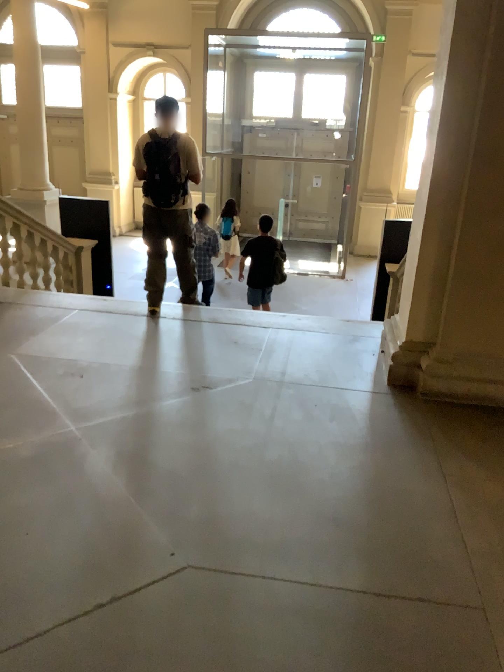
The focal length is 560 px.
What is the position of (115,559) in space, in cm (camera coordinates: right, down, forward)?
(-49, 83, 203)

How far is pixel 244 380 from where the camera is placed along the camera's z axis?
3.53 metres

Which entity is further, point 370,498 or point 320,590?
point 370,498

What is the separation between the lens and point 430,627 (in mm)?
1812

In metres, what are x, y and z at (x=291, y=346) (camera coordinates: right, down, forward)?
(0.29, 0.13, 4.11)

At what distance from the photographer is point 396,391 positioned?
136 inches

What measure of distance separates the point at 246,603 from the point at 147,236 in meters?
3.44

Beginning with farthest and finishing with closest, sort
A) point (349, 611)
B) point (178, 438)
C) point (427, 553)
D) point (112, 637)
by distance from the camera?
point (178, 438) → point (427, 553) → point (349, 611) → point (112, 637)

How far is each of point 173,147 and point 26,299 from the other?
1869 mm

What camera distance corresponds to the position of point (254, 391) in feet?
11.1

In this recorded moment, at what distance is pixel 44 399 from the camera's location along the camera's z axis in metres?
3.14

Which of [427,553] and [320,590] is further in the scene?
[427,553]

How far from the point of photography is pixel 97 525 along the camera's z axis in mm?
2193

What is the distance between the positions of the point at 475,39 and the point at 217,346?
2.42 metres

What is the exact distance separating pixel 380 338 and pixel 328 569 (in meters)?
2.43

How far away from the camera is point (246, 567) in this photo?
2027mm

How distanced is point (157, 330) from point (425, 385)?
2.00 metres

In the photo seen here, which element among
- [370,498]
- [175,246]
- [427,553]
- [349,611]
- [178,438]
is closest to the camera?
[349,611]

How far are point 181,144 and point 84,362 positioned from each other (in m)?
1.93

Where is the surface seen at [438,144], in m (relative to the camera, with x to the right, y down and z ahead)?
(1.04, -1.02, 3.14)

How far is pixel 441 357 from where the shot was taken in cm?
342

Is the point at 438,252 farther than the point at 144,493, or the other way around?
the point at 438,252

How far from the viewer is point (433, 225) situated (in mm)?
3279
